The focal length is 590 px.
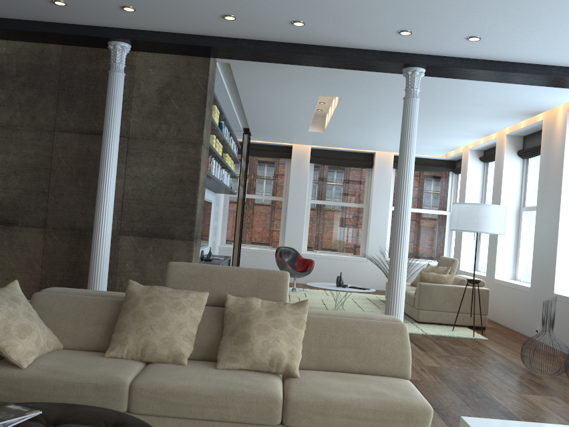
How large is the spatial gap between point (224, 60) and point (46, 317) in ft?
12.6

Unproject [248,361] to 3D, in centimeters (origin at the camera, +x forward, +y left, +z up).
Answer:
(336, 20, -84)

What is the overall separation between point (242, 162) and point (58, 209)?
569 centimetres

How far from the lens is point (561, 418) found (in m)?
4.35

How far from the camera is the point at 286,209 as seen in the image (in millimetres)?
13227

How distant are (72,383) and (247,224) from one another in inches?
403

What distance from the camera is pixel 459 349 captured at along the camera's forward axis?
22.1 feet

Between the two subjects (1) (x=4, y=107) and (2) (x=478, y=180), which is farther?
(2) (x=478, y=180)

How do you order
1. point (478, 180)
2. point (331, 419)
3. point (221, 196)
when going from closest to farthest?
point (331, 419), point (478, 180), point (221, 196)

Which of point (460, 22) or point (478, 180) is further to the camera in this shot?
point (478, 180)

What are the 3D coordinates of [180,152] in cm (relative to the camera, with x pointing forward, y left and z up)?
(611, 107, 63)

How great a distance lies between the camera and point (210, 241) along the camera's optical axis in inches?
441

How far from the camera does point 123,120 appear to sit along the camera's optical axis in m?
6.11

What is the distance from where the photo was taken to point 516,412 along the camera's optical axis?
441cm

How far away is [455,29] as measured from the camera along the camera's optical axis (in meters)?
4.98

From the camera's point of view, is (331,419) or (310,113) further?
(310,113)

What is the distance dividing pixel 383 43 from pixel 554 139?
3.56 m

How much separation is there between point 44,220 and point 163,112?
165 centimetres

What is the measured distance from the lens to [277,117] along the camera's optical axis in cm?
978

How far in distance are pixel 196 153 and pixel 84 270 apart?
166 cm

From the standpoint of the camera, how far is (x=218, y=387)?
305 centimetres

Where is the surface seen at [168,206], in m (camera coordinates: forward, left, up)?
(6.10, 1.19, 0.07)

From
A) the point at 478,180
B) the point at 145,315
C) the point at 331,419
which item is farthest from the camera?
the point at 478,180
